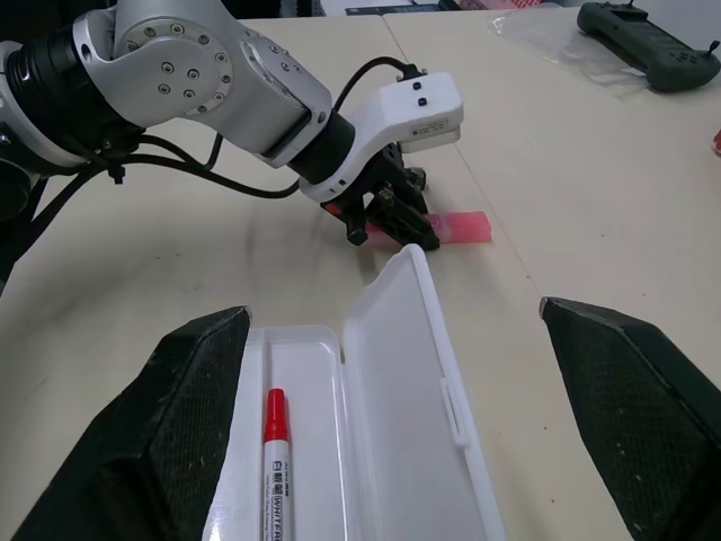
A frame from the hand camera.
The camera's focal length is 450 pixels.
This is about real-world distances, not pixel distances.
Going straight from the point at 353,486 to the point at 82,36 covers 259 millimeters.
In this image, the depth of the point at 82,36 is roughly 206 millimeters.
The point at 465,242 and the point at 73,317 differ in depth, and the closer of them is the point at 73,317.
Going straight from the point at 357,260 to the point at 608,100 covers 414 millimeters.
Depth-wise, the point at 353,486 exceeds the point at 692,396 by 173 millimeters.
